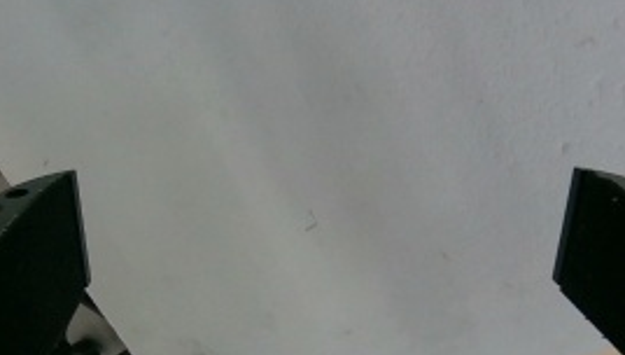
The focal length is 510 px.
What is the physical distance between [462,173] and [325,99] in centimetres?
5.9

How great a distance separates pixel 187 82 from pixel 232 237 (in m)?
0.06

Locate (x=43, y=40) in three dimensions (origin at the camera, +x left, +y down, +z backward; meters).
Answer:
(0.102, -0.052, -0.181)

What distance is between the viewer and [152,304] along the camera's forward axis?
0.21 metres

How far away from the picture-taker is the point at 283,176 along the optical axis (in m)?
0.20

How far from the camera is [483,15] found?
0.595 feet

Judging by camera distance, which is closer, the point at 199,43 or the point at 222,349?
the point at 199,43

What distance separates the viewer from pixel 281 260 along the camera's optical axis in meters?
0.21

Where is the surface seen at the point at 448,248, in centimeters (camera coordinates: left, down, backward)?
(-5.3, 2.8, -20.7)

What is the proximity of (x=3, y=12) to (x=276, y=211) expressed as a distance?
0.13 metres

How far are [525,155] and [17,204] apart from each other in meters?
0.17

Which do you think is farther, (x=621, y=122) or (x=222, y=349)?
(x=222, y=349)

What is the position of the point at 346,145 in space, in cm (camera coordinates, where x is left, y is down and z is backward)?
(-1.2, -1.2, -19.4)

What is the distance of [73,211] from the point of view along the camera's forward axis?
0.315 ft

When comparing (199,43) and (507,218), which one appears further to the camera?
(507,218)

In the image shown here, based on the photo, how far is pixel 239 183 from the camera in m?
0.20

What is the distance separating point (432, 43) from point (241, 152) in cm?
8.1

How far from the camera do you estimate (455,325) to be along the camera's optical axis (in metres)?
0.22

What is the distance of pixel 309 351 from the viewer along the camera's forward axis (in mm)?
220

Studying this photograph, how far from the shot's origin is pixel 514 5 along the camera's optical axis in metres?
0.18
